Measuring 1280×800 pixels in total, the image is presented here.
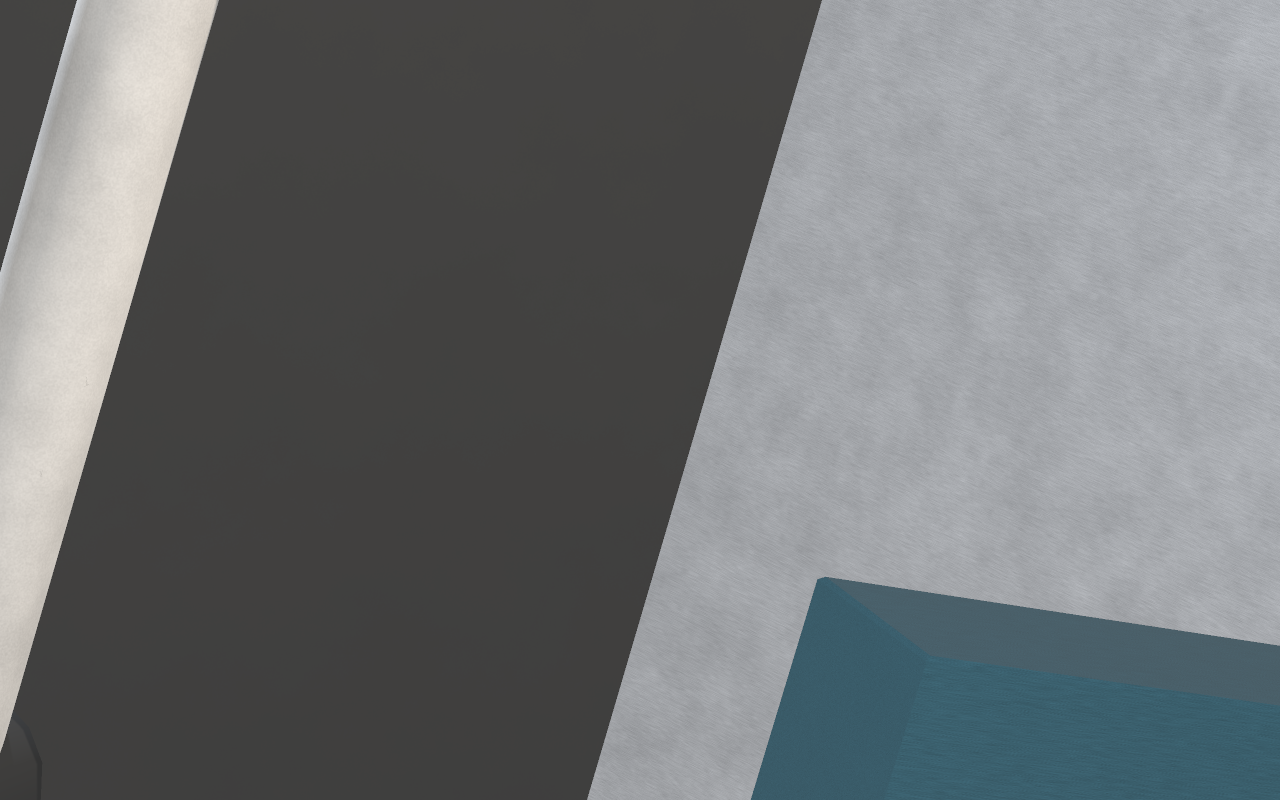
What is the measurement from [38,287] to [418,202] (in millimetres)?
459

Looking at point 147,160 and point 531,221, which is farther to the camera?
point 531,221

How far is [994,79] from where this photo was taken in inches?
153.73

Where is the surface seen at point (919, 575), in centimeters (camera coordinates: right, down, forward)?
(26.4, 16.6, 395.2)

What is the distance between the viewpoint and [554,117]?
1716 millimetres

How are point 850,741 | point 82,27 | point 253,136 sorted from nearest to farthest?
point 82,27 < point 253,136 < point 850,741

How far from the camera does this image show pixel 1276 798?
320.6 centimetres

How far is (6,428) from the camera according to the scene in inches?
49.75

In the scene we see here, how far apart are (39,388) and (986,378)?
8.840ft

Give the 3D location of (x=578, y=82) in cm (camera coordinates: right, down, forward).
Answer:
(-2.5, -13.0, 171.6)

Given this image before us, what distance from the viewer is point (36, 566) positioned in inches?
50.40

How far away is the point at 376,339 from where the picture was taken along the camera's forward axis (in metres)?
1.71

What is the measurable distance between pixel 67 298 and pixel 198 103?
0.40 meters

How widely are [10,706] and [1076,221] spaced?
2.63 m

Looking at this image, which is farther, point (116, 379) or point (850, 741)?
point (850, 741)

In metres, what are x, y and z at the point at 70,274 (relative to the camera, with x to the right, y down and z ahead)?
(-0.171, -0.038, 1.252)

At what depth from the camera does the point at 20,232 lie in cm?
125.9

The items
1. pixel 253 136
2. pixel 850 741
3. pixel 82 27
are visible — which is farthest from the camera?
pixel 850 741

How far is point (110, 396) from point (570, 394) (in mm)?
203

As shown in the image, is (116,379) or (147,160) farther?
(116,379)

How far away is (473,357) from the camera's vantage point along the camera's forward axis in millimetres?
1735

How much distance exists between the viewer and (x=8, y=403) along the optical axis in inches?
49.70

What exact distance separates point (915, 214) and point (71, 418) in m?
2.73
